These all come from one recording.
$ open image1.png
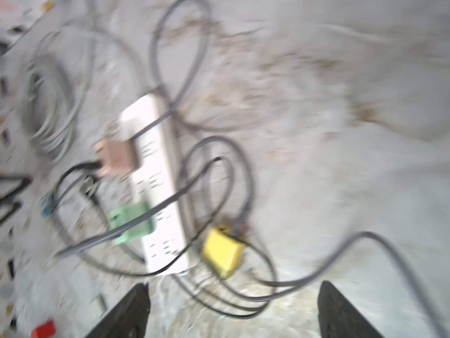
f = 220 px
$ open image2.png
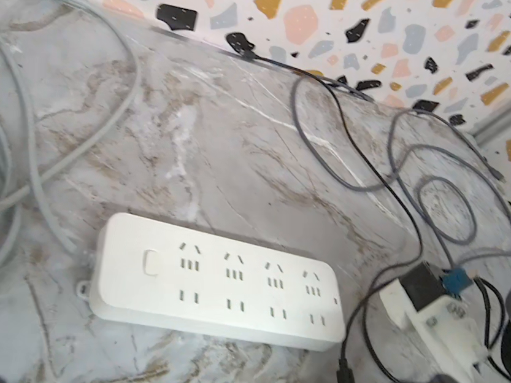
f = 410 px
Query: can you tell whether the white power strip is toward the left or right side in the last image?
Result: left
